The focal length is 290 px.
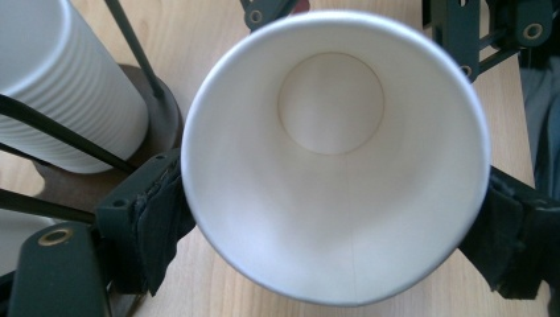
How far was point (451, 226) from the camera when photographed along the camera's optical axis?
70 mm

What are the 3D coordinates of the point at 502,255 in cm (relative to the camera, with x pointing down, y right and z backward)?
(2.2, 5.1, -6.6)

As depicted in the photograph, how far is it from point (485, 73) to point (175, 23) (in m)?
0.290

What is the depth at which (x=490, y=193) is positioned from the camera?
0.069 metres

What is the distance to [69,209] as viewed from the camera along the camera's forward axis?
0.129 metres

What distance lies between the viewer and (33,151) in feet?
0.522

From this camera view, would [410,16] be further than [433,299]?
Yes

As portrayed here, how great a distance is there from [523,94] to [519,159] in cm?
9.5

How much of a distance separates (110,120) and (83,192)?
0.208ft

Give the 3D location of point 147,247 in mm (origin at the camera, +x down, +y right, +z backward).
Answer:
(21, -31, -67)

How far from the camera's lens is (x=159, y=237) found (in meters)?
0.072

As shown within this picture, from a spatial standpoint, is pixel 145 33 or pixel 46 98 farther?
pixel 145 33

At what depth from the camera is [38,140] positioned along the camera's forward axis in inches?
5.73

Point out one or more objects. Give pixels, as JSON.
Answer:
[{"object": "cup", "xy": [337, 159]}]

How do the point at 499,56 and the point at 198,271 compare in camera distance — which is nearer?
the point at 499,56

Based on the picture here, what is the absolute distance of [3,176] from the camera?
0.208 meters

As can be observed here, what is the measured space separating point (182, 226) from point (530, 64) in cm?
40.3

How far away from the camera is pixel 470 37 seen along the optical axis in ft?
0.285
